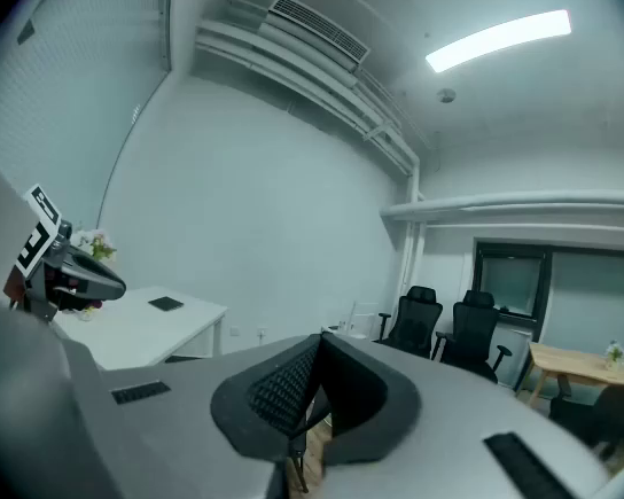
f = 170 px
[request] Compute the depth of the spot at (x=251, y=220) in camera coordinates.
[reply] Somewhere near 5.1 ft.
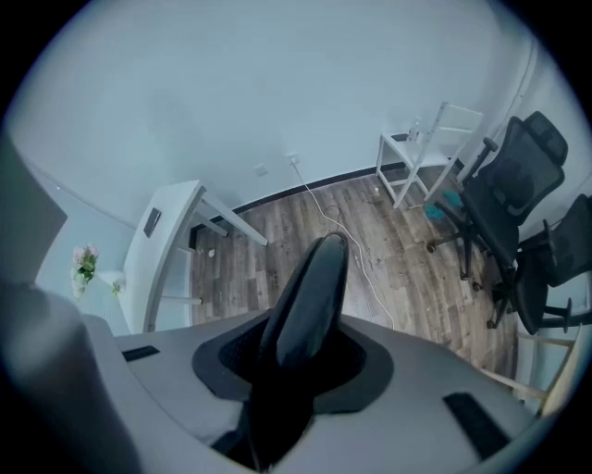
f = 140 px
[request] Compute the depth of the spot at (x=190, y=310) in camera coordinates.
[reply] Somewhere near 3.8 ft.
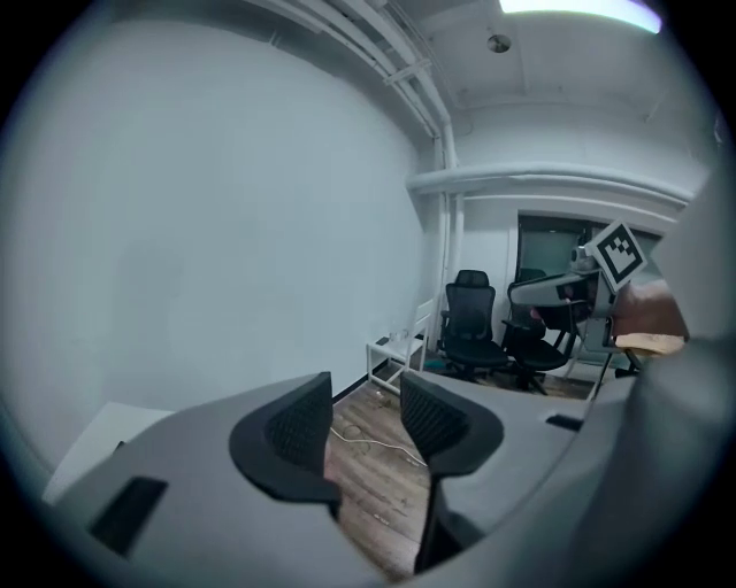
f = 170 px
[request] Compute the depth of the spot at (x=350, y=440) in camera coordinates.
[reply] Somewhere near 3.2 ft.
